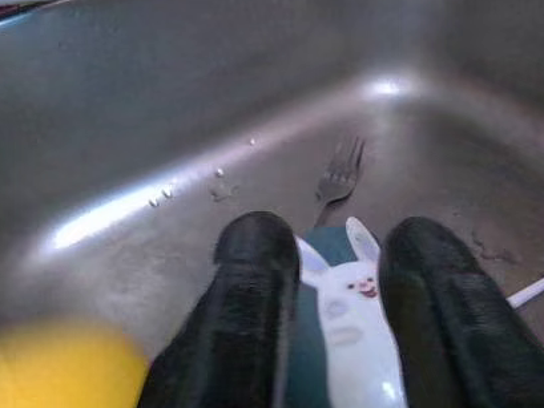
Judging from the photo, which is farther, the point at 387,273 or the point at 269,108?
the point at 269,108

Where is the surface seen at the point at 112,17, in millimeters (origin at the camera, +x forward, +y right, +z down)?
(288, -85, -99)

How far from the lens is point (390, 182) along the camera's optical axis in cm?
37.0

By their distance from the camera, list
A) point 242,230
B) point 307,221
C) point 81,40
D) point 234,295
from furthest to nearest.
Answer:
1. point 307,221
2. point 81,40
3. point 242,230
4. point 234,295

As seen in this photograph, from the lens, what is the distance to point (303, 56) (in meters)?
0.37

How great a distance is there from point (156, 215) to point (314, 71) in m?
0.15

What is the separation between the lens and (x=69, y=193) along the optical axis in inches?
12.75

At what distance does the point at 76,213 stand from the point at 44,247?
0.03 meters

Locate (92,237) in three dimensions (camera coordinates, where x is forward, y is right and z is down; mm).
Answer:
(332, -109, 20)

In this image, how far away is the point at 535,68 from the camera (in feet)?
1.13

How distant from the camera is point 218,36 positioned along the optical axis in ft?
1.08

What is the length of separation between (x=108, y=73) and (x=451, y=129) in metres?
0.24

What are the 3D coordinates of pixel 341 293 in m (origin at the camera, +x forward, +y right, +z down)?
(0.217, 0.028, 0.036)

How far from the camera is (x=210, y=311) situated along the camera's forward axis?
7.1cm

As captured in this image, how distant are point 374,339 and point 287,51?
0.23 metres

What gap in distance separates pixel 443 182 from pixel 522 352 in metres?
0.32

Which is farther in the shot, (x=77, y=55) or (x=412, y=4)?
(x=412, y=4)

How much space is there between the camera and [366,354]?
200 millimetres

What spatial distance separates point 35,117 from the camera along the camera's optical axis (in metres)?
0.29

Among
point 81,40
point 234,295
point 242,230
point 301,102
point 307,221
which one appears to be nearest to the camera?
point 234,295

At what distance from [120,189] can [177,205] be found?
0.04 meters

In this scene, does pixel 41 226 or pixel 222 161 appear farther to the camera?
pixel 222 161

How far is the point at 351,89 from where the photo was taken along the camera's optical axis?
16.17 inches
